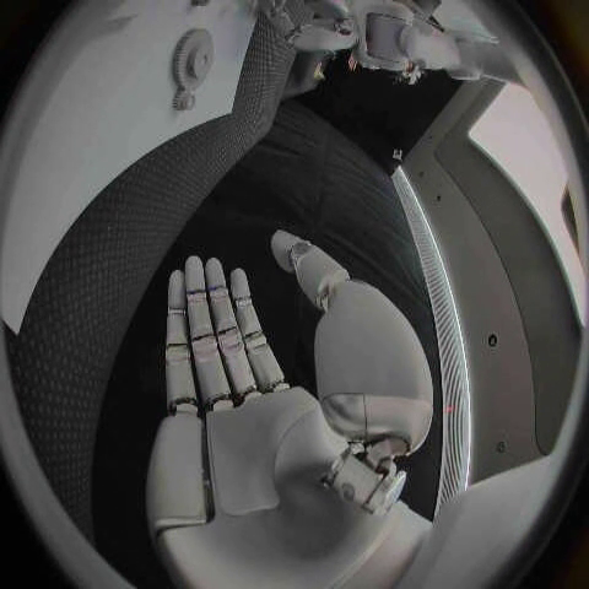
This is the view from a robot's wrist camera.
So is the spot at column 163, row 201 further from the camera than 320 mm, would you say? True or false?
False
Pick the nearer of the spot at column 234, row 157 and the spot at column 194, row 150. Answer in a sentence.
Out of the spot at column 234, row 157 and the spot at column 194, row 150, closest to the camera is the spot at column 194, row 150.
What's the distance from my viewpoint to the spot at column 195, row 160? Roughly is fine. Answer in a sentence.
The distance between the lens and the spot at column 195, row 160 is 219 mm.
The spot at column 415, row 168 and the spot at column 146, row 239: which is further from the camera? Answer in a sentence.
Looking at the spot at column 415, row 168 and the spot at column 146, row 239, the one further back is the spot at column 415, row 168.
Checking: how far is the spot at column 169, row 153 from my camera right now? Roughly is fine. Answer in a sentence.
The camera sees the spot at column 169, row 153 at a depth of 153 mm.
